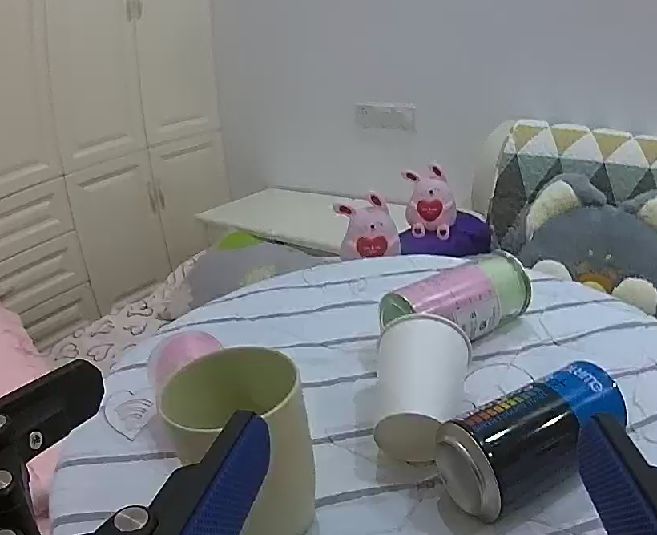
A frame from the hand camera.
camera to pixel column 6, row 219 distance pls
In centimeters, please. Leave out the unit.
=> 153.4
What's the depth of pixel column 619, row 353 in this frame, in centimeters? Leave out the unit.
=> 36.7
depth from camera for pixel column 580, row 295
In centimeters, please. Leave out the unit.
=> 47.0
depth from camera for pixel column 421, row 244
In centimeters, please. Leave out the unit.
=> 99.1
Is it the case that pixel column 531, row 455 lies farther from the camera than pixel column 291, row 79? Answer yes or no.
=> no
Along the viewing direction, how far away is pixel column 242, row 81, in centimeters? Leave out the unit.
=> 194.2
